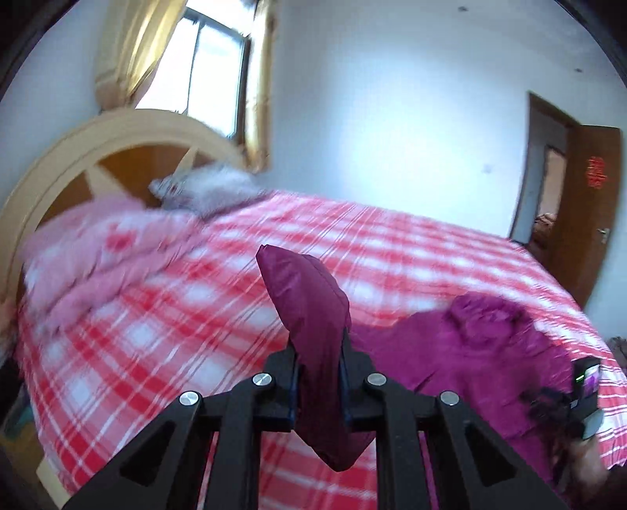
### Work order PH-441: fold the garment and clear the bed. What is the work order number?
The work order number is PH-441.

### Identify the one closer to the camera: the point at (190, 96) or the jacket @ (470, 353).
jacket @ (470, 353)

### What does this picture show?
A black gripper holds part of a purple garment above a bed with a red and white checked cover, in a bedroom with a window and an open door.

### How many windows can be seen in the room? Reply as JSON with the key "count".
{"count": 1}

